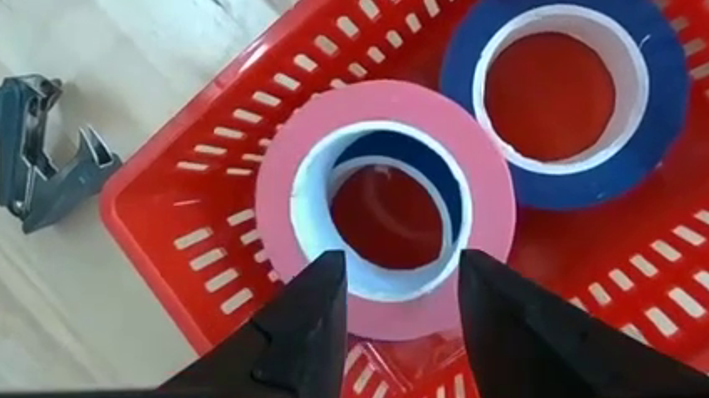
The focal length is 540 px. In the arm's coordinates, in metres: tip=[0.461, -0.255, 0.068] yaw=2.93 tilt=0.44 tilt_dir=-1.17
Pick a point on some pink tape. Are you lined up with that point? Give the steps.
Pink tape: pixel (485, 231)
Spot straight below the gripper: (422, 255)
Gap right in the picture ≈ 0.015 m
Gap up in the picture ≈ 0.007 m
Picture right, in the arm's axes = (cos(yaw), sin(yaw)) = (cos(2.93), sin(2.93)) = (-0.978, 0.210)
Picture up, in the arm's axes = (-sin(yaw), cos(yaw)) = (-0.210, -0.978)
Move = gap right * picture right + gap up * picture up = 0.015 * (-0.978, 0.210) + 0.007 * (-0.210, -0.978) = (-0.016, -0.004) m
Target = tip + move = (0.461, -0.255) + (-0.016, -0.004) = (0.445, -0.259) m
Distance to move = sqrt((-0.016)^2 + (-0.004)^2) = 0.016 m
Lined up (within 0.02 m)? 0.016 < 0.02, so yes
